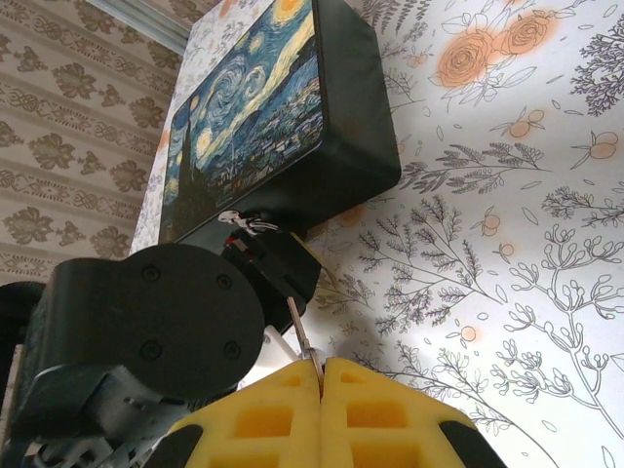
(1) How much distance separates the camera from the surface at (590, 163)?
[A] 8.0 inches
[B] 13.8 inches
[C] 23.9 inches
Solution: A
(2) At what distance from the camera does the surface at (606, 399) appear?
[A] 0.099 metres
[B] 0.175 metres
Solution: B
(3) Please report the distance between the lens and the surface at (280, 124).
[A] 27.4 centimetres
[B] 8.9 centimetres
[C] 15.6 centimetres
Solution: A
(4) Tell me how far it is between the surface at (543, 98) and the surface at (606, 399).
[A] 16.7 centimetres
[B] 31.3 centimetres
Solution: A
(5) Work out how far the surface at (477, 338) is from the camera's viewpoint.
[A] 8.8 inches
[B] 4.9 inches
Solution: A
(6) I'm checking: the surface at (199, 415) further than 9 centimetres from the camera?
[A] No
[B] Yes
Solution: A
